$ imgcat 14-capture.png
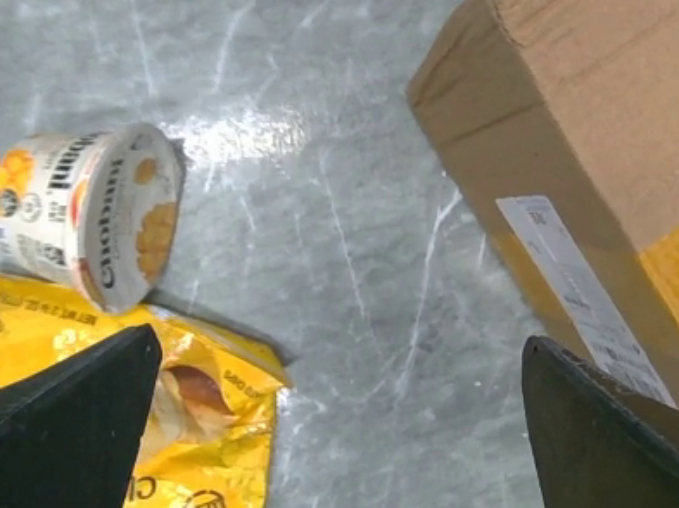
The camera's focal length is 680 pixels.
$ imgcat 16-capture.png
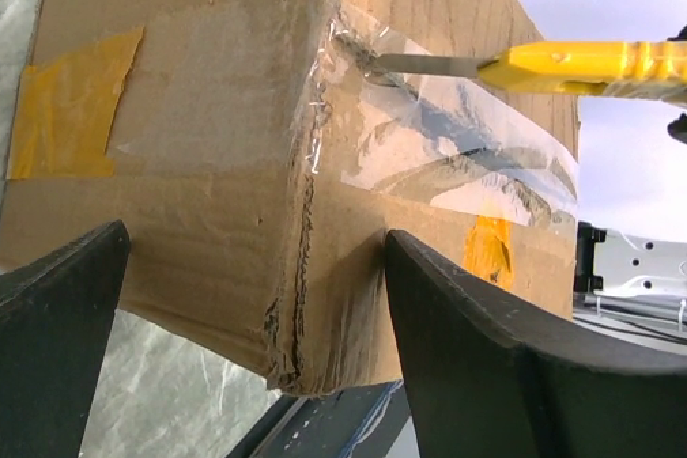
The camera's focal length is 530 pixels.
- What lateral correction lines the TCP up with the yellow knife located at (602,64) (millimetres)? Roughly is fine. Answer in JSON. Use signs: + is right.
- {"right_mm": 73}
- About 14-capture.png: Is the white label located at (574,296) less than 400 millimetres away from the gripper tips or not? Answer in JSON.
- {"value": true}
